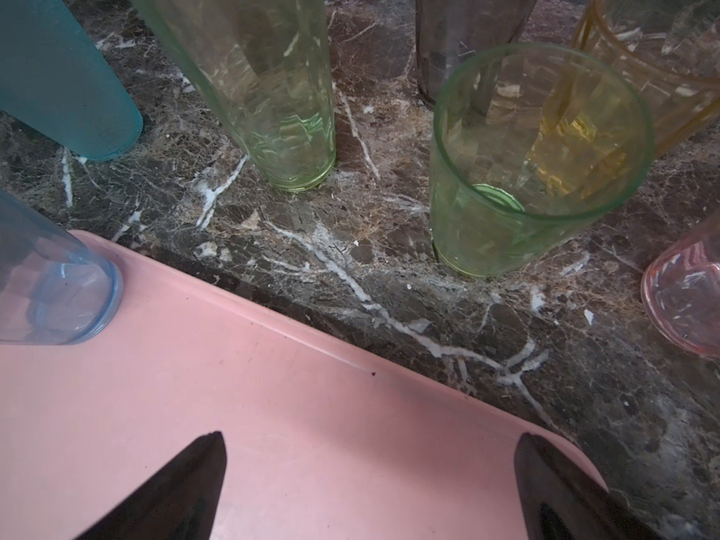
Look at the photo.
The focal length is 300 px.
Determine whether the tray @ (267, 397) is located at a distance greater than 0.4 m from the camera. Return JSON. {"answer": false}
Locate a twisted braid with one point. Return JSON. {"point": null}
